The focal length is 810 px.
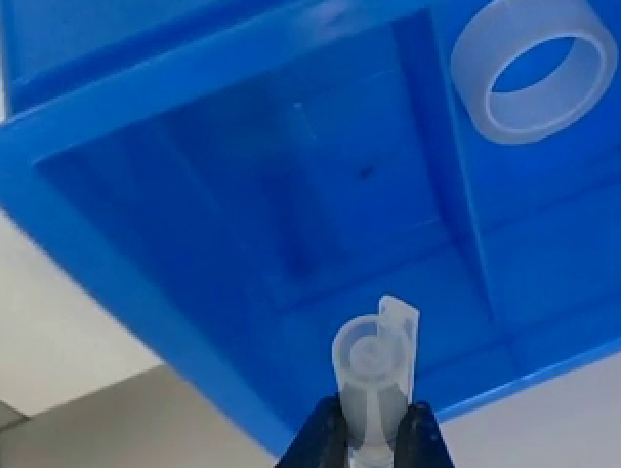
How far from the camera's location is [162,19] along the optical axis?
0.150 m

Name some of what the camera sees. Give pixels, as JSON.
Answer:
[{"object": "clear-capped pen", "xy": [378, 360]}]

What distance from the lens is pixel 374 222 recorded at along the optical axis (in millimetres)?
317

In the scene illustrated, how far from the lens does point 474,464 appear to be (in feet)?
1.184

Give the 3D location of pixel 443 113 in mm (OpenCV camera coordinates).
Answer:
(35, -31, 212)

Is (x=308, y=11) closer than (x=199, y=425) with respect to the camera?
Yes

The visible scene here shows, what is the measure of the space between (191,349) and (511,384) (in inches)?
5.17

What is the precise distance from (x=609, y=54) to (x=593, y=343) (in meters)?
0.102

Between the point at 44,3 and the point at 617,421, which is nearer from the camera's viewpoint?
the point at 44,3

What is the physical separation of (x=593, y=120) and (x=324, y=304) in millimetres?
127

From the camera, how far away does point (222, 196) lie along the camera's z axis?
11.18 inches

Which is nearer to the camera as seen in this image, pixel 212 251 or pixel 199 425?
pixel 212 251

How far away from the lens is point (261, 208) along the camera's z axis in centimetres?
29.5

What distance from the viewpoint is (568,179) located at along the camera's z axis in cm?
31.7

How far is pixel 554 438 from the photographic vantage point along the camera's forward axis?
0.356 meters

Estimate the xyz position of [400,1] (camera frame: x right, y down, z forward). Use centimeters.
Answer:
(1.5, -3.9, 13.7)

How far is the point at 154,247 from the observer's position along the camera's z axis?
20.1 centimetres

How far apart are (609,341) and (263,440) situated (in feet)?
0.423
